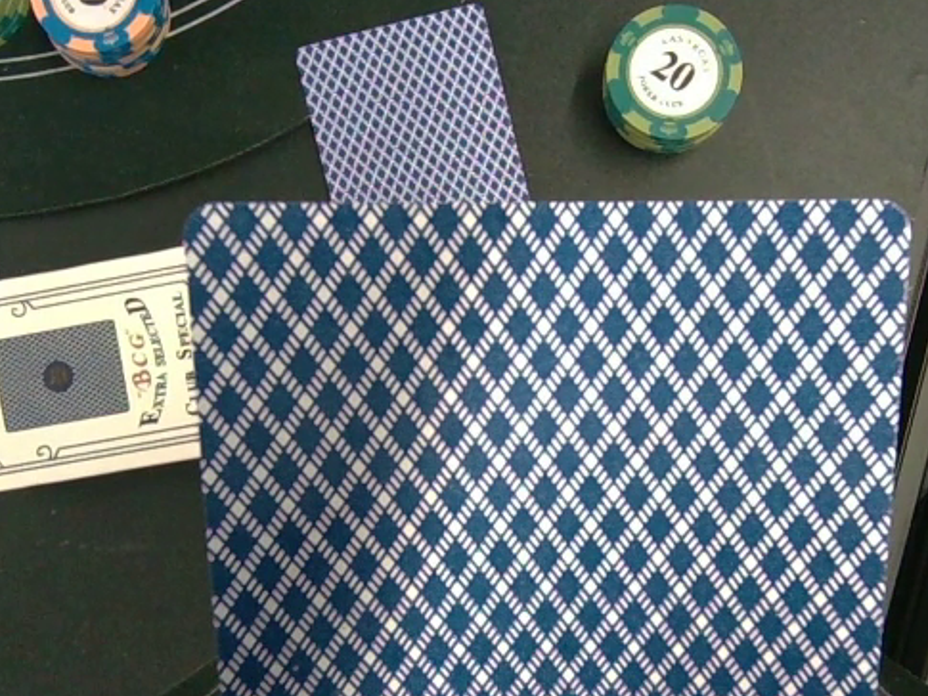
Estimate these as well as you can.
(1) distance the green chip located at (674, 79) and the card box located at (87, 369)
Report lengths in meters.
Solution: 0.198 m
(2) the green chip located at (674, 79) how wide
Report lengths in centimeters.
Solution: 4.1 cm
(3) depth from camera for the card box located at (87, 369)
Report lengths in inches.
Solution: 9.0 in
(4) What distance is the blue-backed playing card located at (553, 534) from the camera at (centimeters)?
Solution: 6.8 cm
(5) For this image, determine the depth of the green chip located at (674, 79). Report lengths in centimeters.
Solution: 22.1 cm
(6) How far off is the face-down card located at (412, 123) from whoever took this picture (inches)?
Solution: 9.5 in
